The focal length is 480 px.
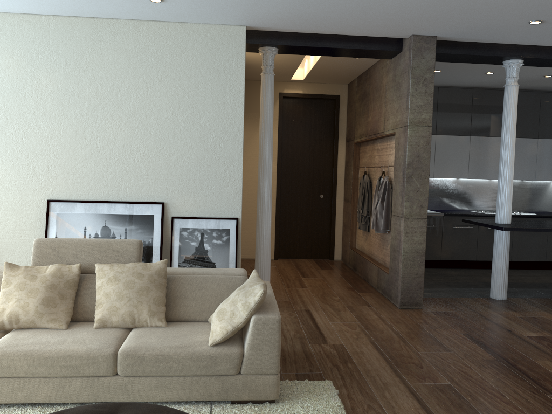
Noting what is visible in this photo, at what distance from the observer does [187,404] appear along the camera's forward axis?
299 cm

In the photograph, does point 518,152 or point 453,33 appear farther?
point 518,152

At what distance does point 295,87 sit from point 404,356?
5202 millimetres

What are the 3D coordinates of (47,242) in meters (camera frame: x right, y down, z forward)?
(-1.69, 0.26, 3.54)

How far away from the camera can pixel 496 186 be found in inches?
336

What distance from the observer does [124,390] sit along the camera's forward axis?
2.93m

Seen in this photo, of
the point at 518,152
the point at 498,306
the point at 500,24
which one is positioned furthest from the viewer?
the point at 518,152

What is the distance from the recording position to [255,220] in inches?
318

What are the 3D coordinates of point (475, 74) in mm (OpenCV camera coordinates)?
(2930, -1941, 7013)

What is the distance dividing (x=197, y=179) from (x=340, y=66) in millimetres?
2959

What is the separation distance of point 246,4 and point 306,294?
3354 mm

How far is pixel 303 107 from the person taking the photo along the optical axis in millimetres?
8085

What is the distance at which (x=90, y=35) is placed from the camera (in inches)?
191

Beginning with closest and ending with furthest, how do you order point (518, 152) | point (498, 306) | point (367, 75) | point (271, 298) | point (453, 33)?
point (271, 298) → point (453, 33) → point (498, 306) → point (367, 75) → point (518, 152)

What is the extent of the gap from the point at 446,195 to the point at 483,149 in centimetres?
100

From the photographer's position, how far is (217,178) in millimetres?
5066

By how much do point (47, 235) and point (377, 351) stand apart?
11.2 ft

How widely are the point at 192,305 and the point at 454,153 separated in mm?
6031

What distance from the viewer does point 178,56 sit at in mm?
4940

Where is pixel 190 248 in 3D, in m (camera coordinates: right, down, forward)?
(-0.90, 0.43, 5.02)

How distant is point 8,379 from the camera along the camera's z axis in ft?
9.39

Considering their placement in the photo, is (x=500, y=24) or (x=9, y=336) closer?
(x=9, y=336)
